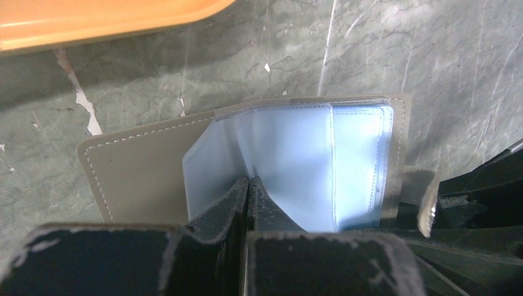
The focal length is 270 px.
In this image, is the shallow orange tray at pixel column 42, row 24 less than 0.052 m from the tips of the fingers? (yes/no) No.
